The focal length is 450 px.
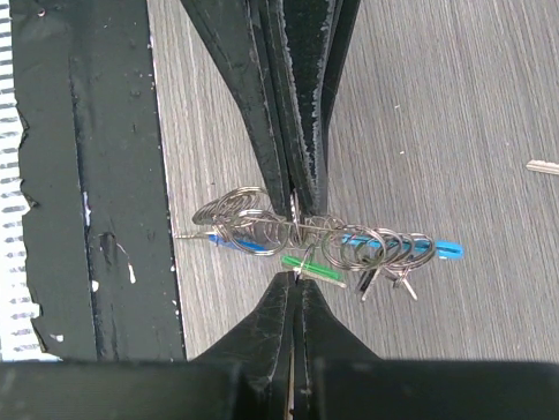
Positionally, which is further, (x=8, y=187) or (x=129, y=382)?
(x=8, y=187)

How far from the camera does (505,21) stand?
1.100ft

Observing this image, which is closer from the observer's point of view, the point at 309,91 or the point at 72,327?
the point at 309,91

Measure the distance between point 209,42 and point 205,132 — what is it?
22.7cm

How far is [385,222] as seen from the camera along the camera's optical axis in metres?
0.319

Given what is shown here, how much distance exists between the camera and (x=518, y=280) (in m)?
0.308

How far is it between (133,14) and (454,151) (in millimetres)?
259

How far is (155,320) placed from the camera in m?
0.318

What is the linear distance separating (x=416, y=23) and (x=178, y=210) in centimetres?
22.4

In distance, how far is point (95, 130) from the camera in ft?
1.108

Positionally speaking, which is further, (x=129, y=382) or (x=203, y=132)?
(x=203, y=132)

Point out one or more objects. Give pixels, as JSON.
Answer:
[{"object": "keyring", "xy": [265, 231]}, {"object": "green key", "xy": [312, 265]}]

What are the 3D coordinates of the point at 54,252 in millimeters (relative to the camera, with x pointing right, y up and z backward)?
(-159, -30, -326)

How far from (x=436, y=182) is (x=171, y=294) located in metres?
0.205

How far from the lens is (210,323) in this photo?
31.5 cm

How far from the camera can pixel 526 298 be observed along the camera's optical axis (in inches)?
12.07

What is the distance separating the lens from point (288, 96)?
0.115 metres

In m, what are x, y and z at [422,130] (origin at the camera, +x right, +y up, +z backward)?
(0.104, 0.057, -0.327)
